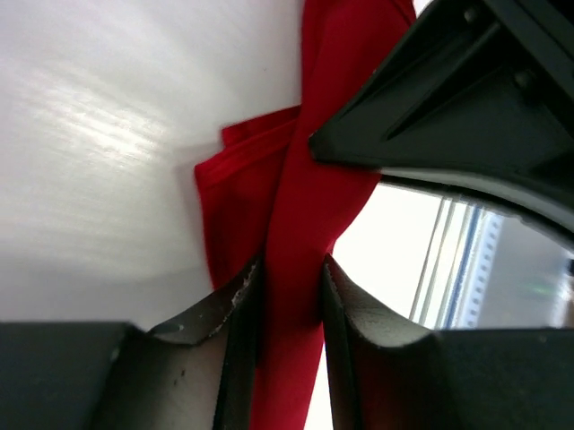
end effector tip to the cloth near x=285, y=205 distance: 1.0 inches.
